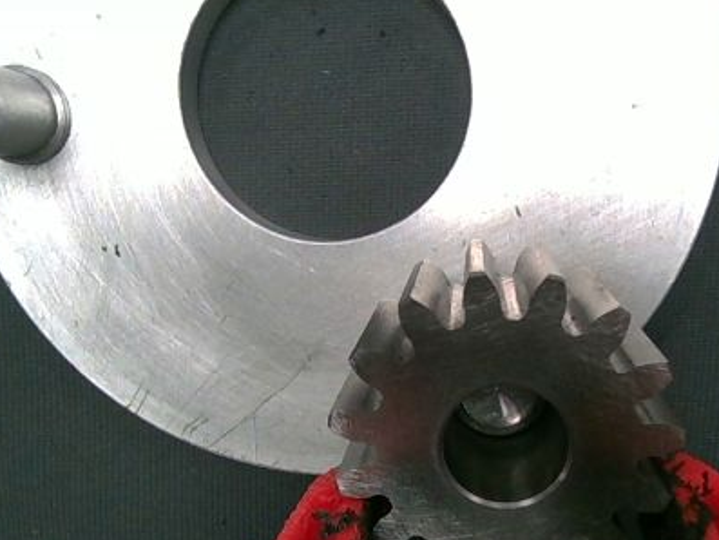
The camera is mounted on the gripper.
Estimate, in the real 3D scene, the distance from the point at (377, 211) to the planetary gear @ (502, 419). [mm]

56 mm

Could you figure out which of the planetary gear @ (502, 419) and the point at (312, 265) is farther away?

the point at (312, 265)

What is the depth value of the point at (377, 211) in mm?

131 mm

